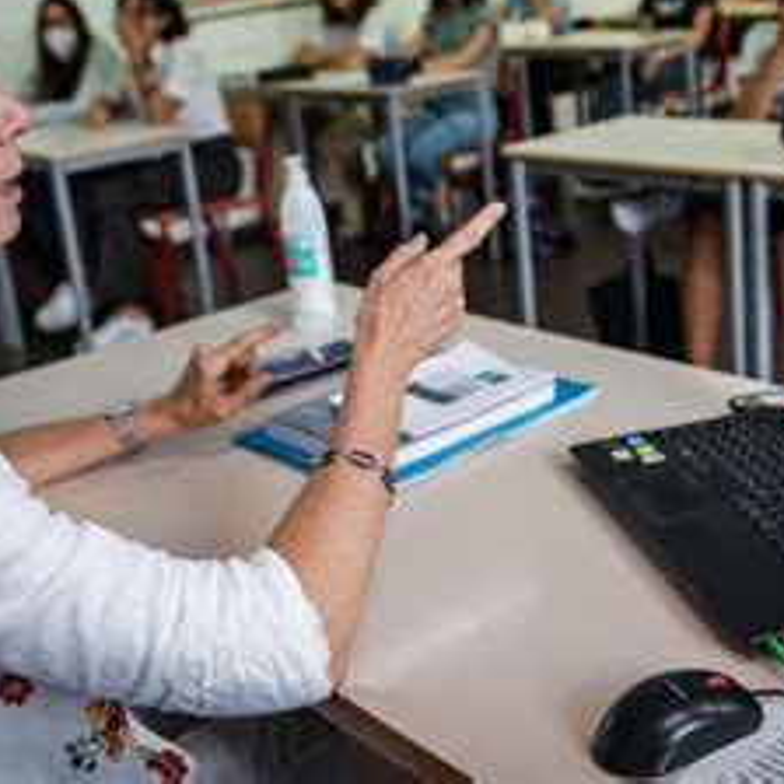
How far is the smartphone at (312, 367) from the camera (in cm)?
161.4
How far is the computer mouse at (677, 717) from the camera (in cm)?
79.1
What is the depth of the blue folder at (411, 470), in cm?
136.0
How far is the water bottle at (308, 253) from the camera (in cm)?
181.9
